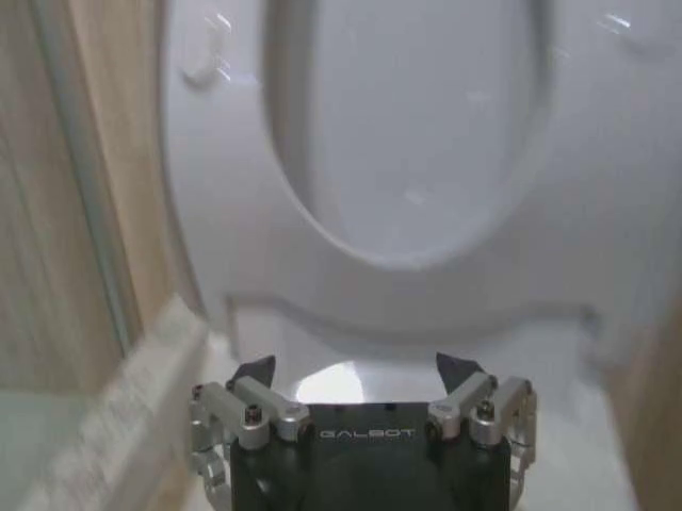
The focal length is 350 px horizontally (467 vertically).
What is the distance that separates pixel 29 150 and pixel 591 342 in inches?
33.33

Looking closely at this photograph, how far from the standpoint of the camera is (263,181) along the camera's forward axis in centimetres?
26.9

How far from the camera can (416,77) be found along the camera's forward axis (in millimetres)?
307

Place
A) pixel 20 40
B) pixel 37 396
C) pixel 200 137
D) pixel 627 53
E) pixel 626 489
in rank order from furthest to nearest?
pixel 37 396 > pixel 20 40 > pixel 626 489 > pixel 200 137 > pixel 627 53

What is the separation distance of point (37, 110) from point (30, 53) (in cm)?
6.9

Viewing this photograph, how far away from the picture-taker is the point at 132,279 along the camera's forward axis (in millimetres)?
770

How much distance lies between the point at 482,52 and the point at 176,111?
9.97 inches

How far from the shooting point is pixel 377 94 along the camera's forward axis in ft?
1.032

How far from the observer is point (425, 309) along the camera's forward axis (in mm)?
291

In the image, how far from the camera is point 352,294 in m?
0.295

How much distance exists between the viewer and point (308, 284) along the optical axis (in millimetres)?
298

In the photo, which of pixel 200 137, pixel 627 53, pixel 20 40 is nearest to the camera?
pixel 627 53

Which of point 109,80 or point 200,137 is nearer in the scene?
point 200,137

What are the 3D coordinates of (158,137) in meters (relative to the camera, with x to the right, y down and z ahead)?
(-0.149, -0.074, 0.279)

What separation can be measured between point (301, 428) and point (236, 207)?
0.185 m

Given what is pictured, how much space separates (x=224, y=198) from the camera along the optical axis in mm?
279

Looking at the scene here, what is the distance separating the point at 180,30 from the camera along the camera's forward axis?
26.4cm

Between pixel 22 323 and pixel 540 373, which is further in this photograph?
pixel 22 323

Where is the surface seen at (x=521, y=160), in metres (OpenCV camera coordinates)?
(0.125, -0.052, 0.240)

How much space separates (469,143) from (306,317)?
190 millimetres

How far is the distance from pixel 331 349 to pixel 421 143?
173 mm

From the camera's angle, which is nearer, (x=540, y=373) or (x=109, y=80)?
(x=540, y=373)

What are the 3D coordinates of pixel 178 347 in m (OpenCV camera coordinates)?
(-0.179, 0.072, 0.378)
